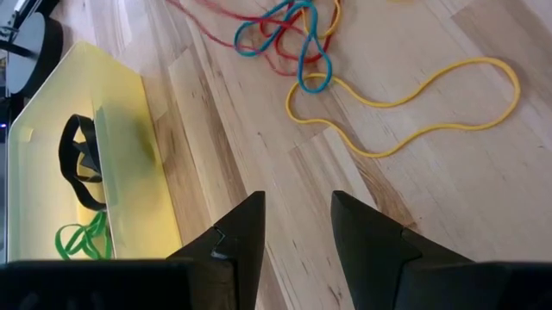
How far off is the spot at (278, 199) from the spot at (257, 86)?
A: 434 mm B: 933 mm C: 94 mm D: 202 mm
C
How far off is the spot at (409, 254) from the spot at (518, 200)?
A: 35 mm B: 61 mm C: 108 mm
C
How far off is the spot at (267, 123) from the spot at (25, 193)?
A: 968 mm B: 581 mm C: 209 mm D: 348 mm
D
I'm trying to tell which is farther from the camera, the spot at (267, 123) or the spot at (25, 193).
A: the spot at (25, 193) B: the spot at (267, 123)
A
Along the viewing direction, how far away is the spot at (278, 199)?
A: 280 mm B: 197 mm C: 139 mm D: 98 mm
B
Estimate the depth separation of the spot at (257, 86) relative to the spot at (347, 16).
A: 32 mm B: 130 mm C: 16 mm D: 64 mm
A
Need depth of the spot at (409, 254) from the camera.
A: 61 mm B: 127 mm
A
Tell me the distance from the viewpoint to the spot at (518, 200).
A: 89 mm B: 129 mm
B
